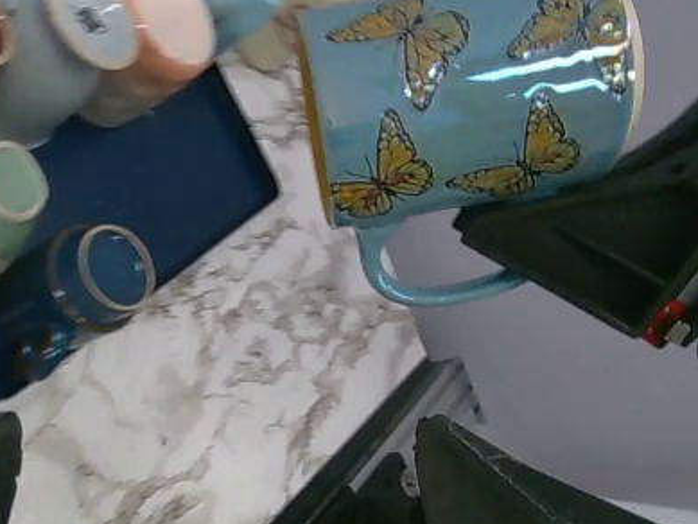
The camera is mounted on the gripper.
[request] How much more forward travel do the fingers need to be level with the tray near 178,176, in centimeters? No need to be exact. Return JSON.
[reply] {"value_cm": 38}
[request] Would you say the tray near 178,176 is left or right of the gripper? Return JSON.
[reply] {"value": "left"}
[request] left or right of the jaws: the mug near 481,88
Return JSON.
[reply] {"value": "right"}
[request] how far do I still have to push forward to be even with the mug near 481,88
(Unit: centimeters) No need to be exact. Return JSON.
[reply] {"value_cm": 14}
